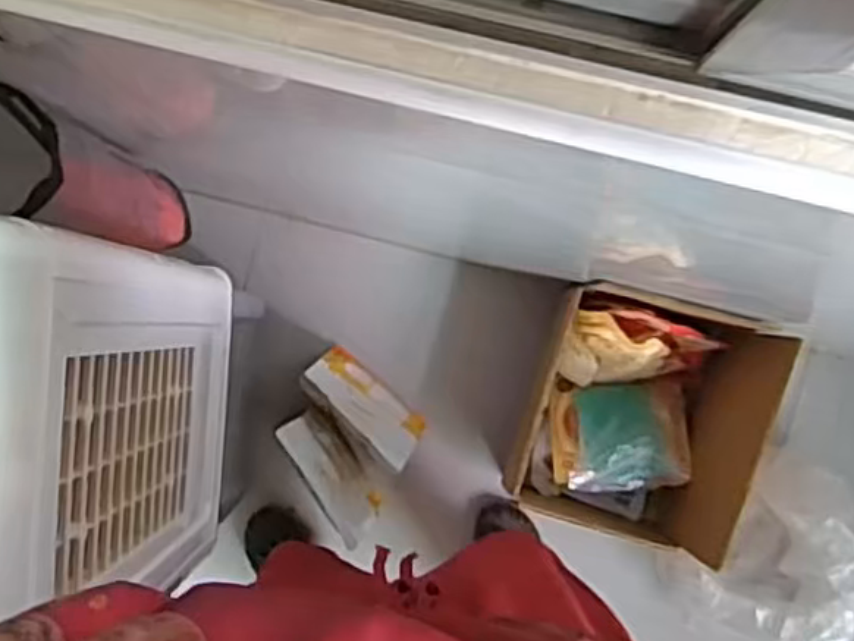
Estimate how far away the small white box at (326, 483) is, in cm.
133.1
